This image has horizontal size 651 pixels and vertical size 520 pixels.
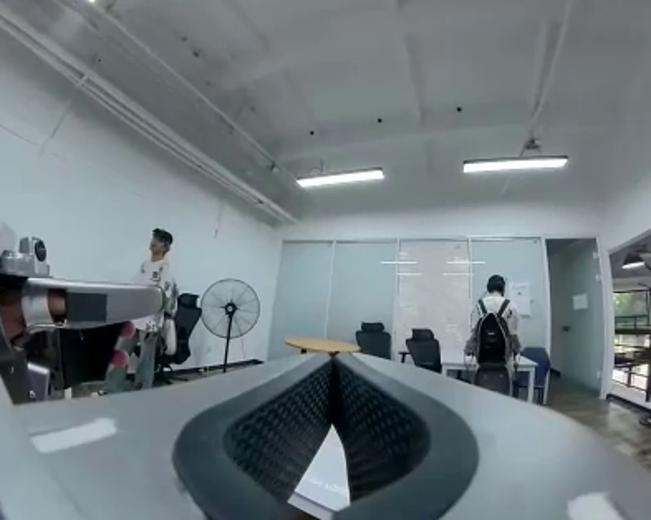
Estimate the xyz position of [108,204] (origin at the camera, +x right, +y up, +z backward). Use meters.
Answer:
(-2.513, 0.586, -2.349)

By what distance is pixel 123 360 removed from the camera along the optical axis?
20.4cm

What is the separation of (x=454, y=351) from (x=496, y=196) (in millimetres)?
2664

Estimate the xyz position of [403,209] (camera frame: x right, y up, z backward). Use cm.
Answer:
(138.8, 89.5, -425.8)

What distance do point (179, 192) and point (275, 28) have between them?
242.9 centimetres

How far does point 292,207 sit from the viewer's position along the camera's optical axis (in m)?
5.023

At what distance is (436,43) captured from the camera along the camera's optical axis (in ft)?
6.453

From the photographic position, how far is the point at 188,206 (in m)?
3.304

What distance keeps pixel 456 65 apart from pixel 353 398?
341.5 centimetres

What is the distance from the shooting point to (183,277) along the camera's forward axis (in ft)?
10.676

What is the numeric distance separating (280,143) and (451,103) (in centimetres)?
279.3

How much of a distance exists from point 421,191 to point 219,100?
3.674 metres

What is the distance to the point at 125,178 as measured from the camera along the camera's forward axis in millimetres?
2488

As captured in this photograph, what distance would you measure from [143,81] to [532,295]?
20.173 ft

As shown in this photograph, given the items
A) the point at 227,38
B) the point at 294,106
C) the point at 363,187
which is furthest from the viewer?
the point at 363,187

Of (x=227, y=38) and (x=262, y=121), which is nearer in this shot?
(x=227, y=38)

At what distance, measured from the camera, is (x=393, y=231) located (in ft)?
13.902

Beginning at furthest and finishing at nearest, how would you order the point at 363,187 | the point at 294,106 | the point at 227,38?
the point at 363,187 → the point at 294,106 → the point at 227,38

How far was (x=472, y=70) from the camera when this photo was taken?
84.90 inches

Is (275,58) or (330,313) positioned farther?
(330,313)

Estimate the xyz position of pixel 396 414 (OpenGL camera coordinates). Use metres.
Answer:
(0.022, -0.050, -0.072)

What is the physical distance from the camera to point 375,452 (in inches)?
3.06

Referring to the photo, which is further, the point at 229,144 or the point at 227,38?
the point at 229,144
